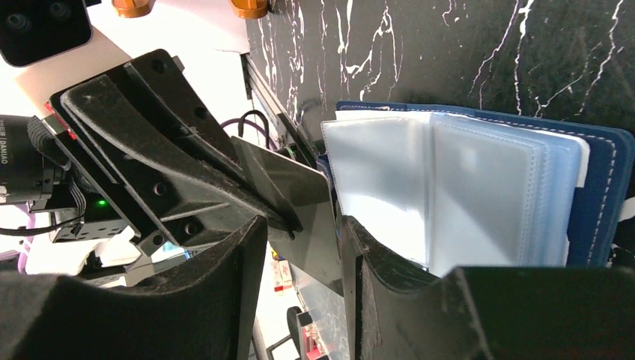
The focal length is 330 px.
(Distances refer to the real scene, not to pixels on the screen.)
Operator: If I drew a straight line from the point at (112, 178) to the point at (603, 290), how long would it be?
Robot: They're about 0.199 metres apart.
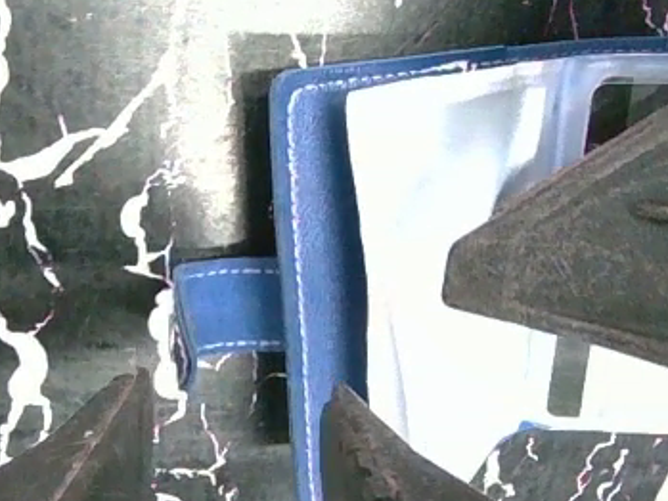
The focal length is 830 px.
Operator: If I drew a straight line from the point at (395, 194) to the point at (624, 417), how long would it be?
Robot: They're about 0.094 metres apart.
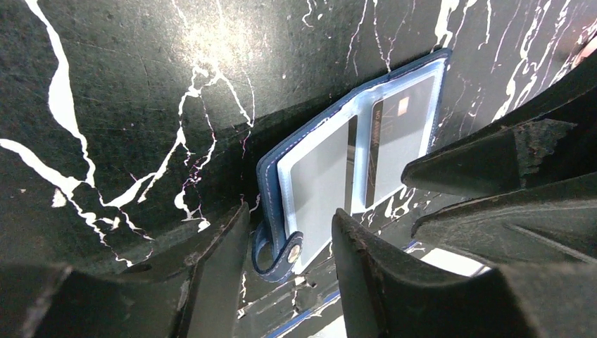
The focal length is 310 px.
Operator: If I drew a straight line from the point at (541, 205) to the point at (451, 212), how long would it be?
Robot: They're about 0.030 metres apart.
